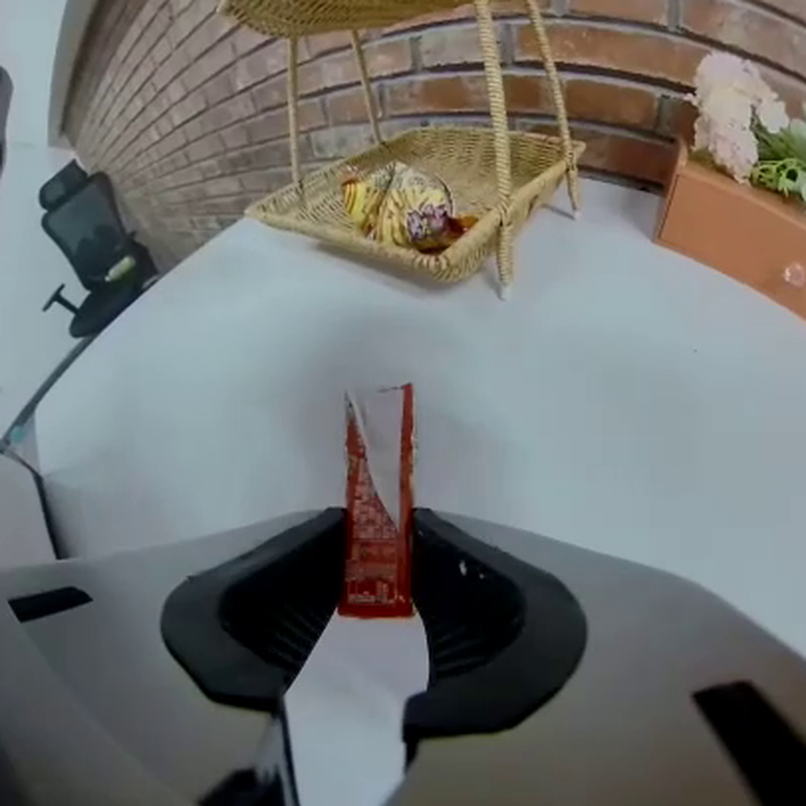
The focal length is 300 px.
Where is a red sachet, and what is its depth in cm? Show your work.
Location: (378, 417)
Opposite edges: (347, 500), (411, 501)
Span in the image = √((411 - 347)² + (501 - 500)²) = 64 px
True span ≈ 2.3 cm
Distance = focal length · true span / span in the image = 300 · 2.3 / 64 = 10.8 cm
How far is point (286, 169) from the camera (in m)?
0.562
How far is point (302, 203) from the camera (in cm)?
27.6
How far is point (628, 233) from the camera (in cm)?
21.1
